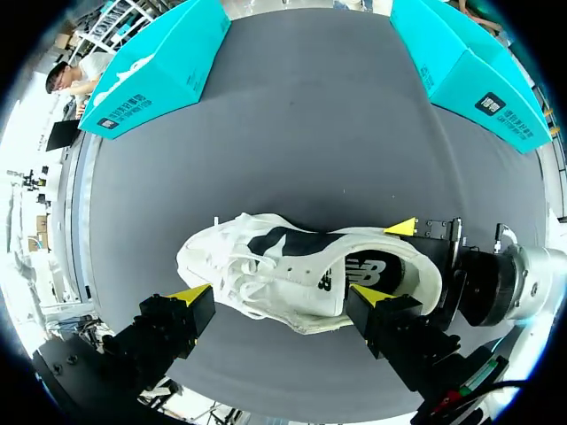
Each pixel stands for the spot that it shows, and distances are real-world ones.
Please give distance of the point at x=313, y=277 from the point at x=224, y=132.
Around 0.241 metres.
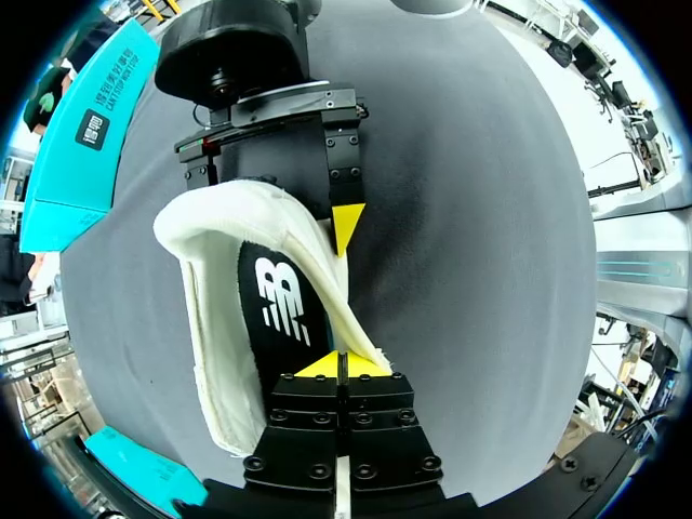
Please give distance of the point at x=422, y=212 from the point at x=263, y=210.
Around 0.134 metres.
